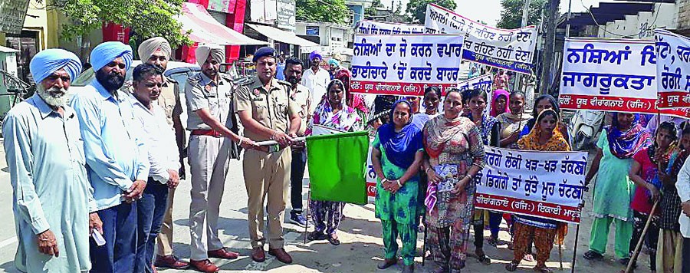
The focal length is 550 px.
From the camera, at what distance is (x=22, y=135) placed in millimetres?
2684

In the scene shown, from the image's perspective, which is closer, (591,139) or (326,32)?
(591,139)

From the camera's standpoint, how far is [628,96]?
4488mm

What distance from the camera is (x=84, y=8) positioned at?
1139 centimetres

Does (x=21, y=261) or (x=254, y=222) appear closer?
(x=21, y=261)

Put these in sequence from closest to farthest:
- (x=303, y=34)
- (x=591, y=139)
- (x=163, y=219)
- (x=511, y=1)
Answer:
(x=163, y=219), (x=591, y=139), (x=303, y=34), (x=511, y=1)

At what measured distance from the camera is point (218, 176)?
15.0ft

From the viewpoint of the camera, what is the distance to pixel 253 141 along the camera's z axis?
4.61 m

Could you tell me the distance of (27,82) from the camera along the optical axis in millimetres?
13250

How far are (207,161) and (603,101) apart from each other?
325 cm

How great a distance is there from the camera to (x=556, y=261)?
5.13 meters

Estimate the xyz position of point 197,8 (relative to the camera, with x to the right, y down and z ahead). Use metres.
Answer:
(-5.20, -4.50, 19.52)

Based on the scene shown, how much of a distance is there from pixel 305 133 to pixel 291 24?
2638 centimetres

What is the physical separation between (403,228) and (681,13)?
10.9 metres

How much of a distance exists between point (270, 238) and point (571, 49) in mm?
3021

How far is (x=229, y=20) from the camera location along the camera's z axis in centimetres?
2381

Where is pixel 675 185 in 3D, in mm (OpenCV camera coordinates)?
(2369, 354, 3965)

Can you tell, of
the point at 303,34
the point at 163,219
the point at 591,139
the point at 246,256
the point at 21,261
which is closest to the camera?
the point at 21,261

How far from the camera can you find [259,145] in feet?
14.8

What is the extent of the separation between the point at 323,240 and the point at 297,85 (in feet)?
5.25

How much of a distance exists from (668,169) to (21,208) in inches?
171

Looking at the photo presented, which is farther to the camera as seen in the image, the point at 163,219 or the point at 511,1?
the point at 511,1

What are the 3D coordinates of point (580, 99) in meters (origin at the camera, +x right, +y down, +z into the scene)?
(1.94, -0.31, 4.55)
